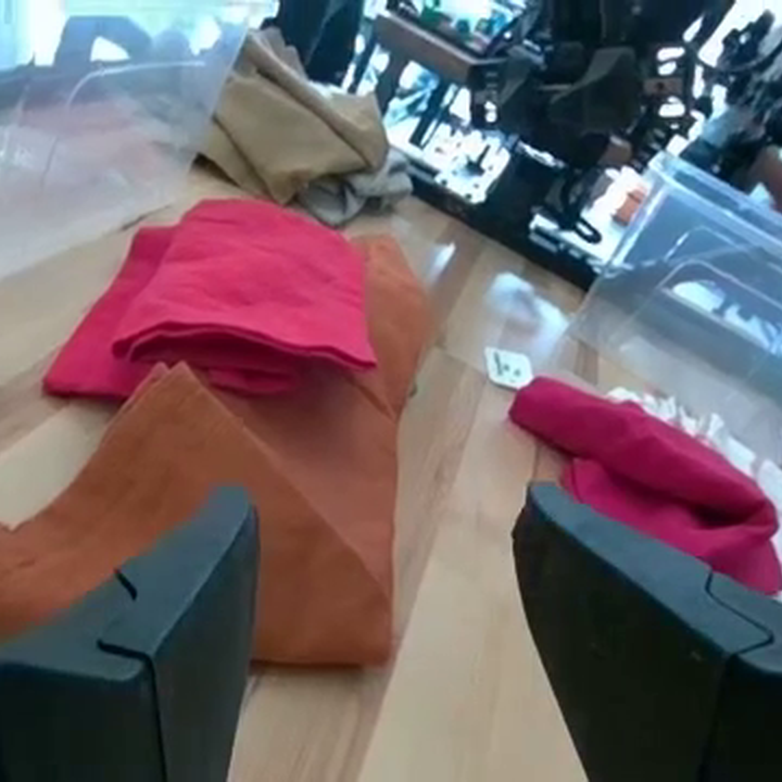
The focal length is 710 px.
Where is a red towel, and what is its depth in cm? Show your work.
Pixel: (648, 476)
Edges: (514, 406), (772, 536)
Size in the image = √((772 − 514)² + (536 − 406)²) = 289 px
Actual size ≈ 16.1 cm
Distance from the camera = focal length × actual size / size in the image = 710 × 16.1 / 289 = 39.6 cm
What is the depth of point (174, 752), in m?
0.065
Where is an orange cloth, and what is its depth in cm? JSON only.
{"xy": [300, 444], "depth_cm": 30.3}
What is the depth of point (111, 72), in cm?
34.5
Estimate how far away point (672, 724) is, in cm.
6.6
